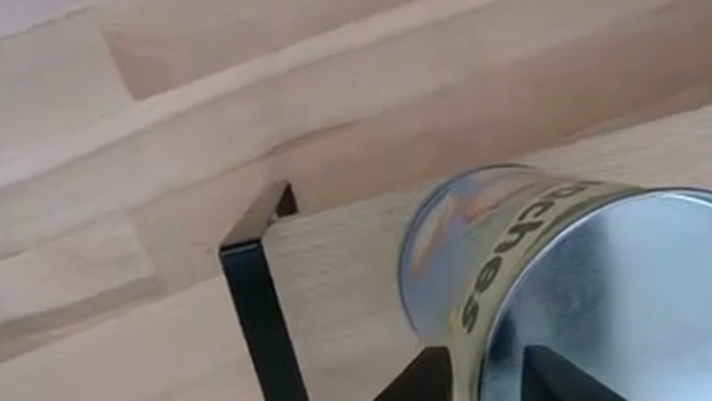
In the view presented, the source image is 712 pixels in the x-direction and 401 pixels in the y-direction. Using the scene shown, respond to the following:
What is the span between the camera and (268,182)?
338mm

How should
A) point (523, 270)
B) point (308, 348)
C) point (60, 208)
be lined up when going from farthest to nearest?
1. point (60, 208)
2. point (308, 348)
3. point (523, 270)

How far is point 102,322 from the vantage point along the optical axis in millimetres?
336

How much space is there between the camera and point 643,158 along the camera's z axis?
206 millimetres

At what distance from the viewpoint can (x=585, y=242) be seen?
11.3cm

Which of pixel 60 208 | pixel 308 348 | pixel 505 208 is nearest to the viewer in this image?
pixel 505 208

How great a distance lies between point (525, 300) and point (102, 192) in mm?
266

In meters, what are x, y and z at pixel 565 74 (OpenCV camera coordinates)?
(0.115, -0.068, 0.349)

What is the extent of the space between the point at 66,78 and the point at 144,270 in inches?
3.83

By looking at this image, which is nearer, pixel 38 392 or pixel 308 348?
pixel 308 348

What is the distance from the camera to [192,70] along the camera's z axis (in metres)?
0.329

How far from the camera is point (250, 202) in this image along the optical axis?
33.8 centimetres

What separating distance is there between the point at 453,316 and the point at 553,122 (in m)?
0.254

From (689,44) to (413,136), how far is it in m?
0.167

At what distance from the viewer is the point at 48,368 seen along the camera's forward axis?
0.336 meters

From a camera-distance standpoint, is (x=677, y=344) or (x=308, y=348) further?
(x=308, y=348)

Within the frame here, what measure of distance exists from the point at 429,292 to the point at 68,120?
241mm

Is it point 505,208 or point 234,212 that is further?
point 234,212

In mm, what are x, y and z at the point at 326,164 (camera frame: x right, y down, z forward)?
(-14, -18, 341)

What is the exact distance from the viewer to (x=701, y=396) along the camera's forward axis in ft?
0.382

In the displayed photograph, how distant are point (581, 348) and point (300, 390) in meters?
0.082

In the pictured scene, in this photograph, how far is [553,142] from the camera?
352 millimetres

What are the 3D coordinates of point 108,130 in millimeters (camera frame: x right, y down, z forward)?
(-118, -33, 328)
